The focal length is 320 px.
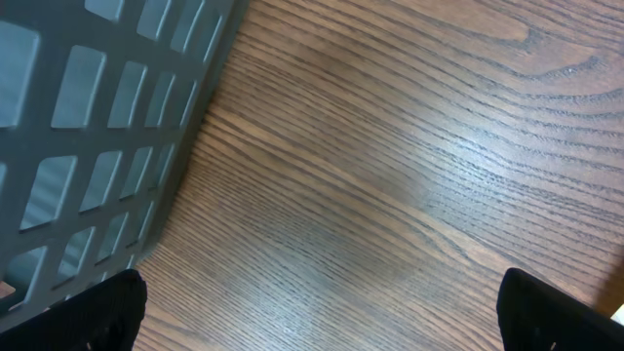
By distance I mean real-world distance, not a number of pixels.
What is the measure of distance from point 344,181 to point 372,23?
102 millimetres

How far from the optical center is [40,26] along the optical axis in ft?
0.302

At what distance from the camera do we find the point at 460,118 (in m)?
0.195

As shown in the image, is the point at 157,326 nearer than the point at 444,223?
No

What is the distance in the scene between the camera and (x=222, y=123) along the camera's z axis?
0.222 m

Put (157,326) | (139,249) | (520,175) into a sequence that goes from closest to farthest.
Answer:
(520,175)
(139,249)
(157,326)

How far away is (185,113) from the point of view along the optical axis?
200 millimetres

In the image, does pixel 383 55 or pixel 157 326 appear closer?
pixel 383 55

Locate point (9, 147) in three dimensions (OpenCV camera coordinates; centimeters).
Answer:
(-9.7, -0.9, 9.9)

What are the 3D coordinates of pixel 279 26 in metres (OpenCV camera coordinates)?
(-0.023, -0.099, 0.209)

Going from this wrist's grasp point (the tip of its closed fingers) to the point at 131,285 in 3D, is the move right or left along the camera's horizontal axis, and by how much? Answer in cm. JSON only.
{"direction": "left", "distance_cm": 5.3}

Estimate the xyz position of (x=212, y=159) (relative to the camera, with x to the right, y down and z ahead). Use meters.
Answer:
(-0.073, -0.012, 0.226)

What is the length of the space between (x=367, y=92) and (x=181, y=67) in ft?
0.364

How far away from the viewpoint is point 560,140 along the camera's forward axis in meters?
0.186

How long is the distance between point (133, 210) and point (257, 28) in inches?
5.55

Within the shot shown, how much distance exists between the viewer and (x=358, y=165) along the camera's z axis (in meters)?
0.209

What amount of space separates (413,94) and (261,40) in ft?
0.349

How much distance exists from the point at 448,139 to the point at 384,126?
1.57 inches

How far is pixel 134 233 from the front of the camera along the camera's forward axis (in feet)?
0.666

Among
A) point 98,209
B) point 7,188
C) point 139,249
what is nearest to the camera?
point 7,188

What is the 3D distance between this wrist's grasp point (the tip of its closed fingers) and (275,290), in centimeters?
14.3

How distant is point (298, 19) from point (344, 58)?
4.0 cm

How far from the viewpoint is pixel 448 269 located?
0.205 meters

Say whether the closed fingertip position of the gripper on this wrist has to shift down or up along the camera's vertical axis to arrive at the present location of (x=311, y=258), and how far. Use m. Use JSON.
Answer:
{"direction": "down", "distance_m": 0.024}

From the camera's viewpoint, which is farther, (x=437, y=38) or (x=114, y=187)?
(x=437, y=38)

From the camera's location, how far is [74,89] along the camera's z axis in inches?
9.23

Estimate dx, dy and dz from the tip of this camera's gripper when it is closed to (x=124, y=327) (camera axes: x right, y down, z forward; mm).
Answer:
(-53, 9, -6)
